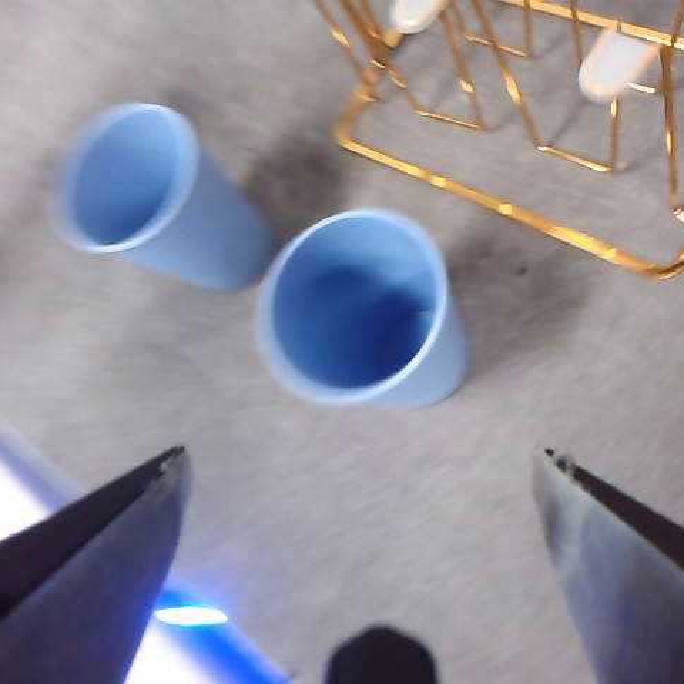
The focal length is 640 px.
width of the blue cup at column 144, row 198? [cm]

7.7 cm

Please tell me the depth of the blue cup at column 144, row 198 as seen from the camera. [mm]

384 mm

